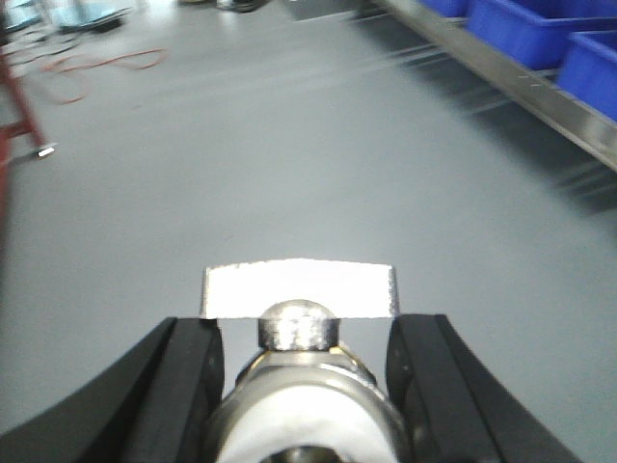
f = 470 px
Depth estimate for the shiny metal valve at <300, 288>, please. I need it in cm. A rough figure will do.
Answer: ~11 centimeters
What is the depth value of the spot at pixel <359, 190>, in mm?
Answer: ~1724 millimeters
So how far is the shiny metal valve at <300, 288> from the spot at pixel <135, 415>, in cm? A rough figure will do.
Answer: ~4 centimeters
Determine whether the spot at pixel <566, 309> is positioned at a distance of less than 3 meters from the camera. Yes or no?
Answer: Yes
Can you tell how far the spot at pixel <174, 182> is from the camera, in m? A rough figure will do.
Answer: ~1.82 meters
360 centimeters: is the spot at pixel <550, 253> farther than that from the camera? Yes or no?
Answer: No
